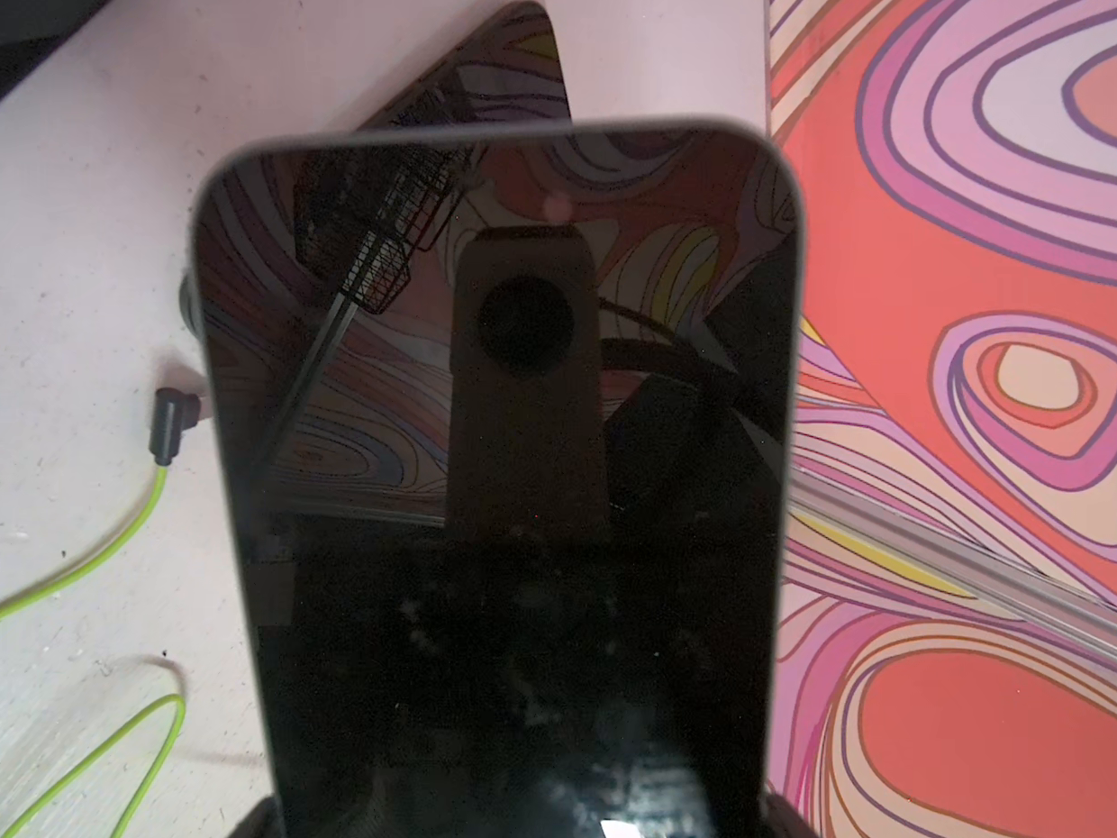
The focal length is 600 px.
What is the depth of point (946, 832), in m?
0.551
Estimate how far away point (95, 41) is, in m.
0.126
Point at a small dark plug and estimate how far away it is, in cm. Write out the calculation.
Location: (176, 405)
Endpoints: (170, 462), (179, 391)
Apparent span = √((179 - 170)² + (462 - 391)²) = 72 px
Real span ≈ 1.9 cm
Distance = focal length · real span / apparent span = 600 · 1.9 / 72 = 15.8 cm
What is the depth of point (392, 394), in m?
0.077
